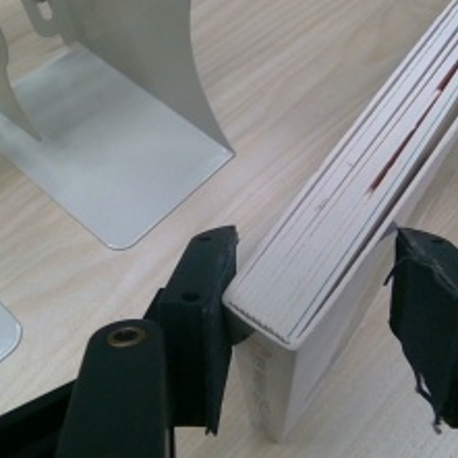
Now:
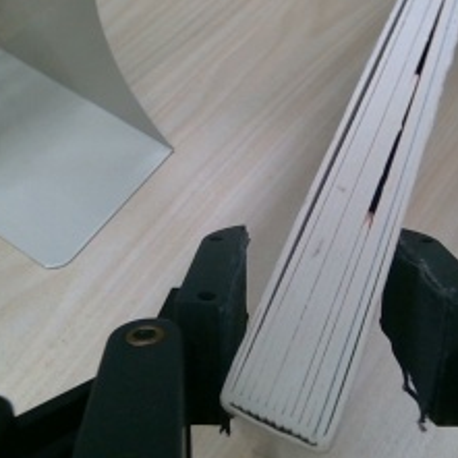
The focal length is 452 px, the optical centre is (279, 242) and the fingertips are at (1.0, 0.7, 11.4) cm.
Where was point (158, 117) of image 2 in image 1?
[224, 122]
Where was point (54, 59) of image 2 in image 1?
[135, 59]
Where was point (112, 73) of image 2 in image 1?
[190, 74]
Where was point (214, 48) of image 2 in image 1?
[279, 64]
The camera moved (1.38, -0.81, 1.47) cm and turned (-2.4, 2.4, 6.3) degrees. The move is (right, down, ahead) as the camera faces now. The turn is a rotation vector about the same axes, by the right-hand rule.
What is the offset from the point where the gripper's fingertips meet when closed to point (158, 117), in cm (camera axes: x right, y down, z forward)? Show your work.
Match in image 1: (224, 122)
Lens distortion: small
Without the rotation = (224, 122) rotated by (2.4, -2.4, -6.3) degrees = (190, 109)
Shift in x = 190 − 158 = 32 px
Pixels from centre = 190 − 279 = -89 px
Depth = (focal length × move right − pixels from centre × move ahead) / shift = (452 × 1.38 − (-89) × 1.47) / 32 = (623.76 − (-130.83)) / 32 = 754.59 / 32 = 23.6 cm
Right of the camera = (x − centre x) × depth / focal length = (158 − 279) × 23.6 / 452 = -6.3 cm
Down from the camera = (y − centre y) × depth / focal length = (117 − 242) × 23.6 / 452 = -6.5 cm
From the fingertips = (right, down, depth) − fingertips = (-6.3, -6.5, 23.6) − (1.0, 0.7, 11.4) = (-7.3, -7.2, 12.2) cm
Between the fingers? no
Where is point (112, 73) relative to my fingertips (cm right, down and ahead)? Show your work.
Match in image 1: (190, 74)
Lens distortion: small
Without the rotation = (190, 74) rotated by (2.4, -2.4, -6.3) degrees = (149, 63)
Shift in x = 149 − 112 = 37 px
Pixels from centre = 149 − 279 = -130 px
Depth = (focal length × move right − pixels from centre × move ahead) / shift = (452 × 1.38 − (-130) × 1.47) / 37 = (623.76 − (-191.1)) / 37 = 814.86 / 37 = 22.0 cm
Right of the camera = (x − centre x) × depth / focal length = (112 − 279) × 22.0 / 452 = -8.1 cm
Down from the camera = (y − centre y) × depth / focal length = (73 − 242) × 22.0 / 452 = -8.2 cm
From the fingertips = (right, down, depth) − fingertips = (-8.1, -8.2, 22.0) − (1.0, 0.7, 11.4) = (-9.1, -8.9, 10.6) cm
Between the fingers? no
